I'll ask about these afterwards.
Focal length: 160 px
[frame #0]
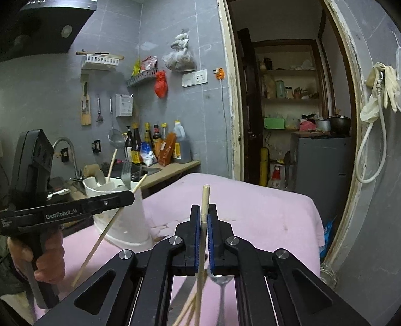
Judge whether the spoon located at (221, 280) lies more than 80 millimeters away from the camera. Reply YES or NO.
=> YES
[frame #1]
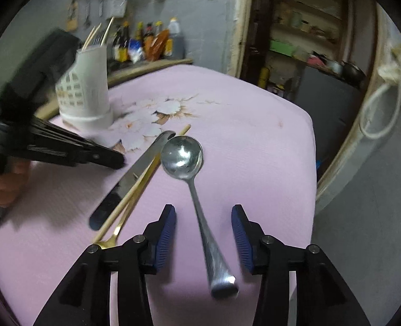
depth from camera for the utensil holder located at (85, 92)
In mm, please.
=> About 167 millimeters
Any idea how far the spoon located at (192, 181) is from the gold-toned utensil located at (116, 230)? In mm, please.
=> About 83 millimeters
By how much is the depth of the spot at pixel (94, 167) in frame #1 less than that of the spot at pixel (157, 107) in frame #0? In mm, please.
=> 893 millimeters
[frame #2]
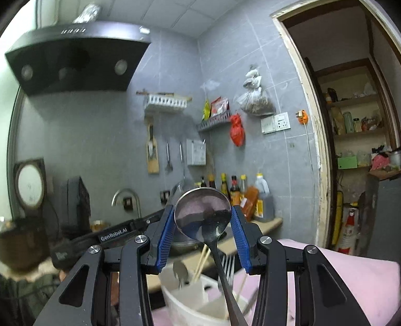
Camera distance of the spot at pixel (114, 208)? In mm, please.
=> About 758 millimeters
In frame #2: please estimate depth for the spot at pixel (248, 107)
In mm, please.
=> About 782 millimeters
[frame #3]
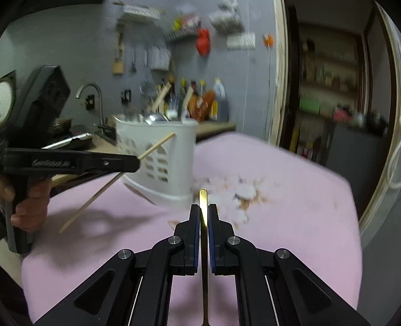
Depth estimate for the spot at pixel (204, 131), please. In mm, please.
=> About 697 millimeters
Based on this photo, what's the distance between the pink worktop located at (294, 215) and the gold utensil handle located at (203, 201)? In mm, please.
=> About 190 millimeters
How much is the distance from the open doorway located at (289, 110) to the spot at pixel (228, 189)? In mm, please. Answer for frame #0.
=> About 1749 millimeters
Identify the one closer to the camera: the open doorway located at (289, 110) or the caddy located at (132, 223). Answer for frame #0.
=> The caddy
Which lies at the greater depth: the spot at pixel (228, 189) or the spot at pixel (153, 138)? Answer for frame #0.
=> The spot at pixel (153, 138)
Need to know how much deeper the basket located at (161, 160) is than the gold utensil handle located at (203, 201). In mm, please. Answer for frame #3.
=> About 92 millimeters
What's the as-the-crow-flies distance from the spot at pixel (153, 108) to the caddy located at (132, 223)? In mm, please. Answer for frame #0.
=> About 986 millimeters
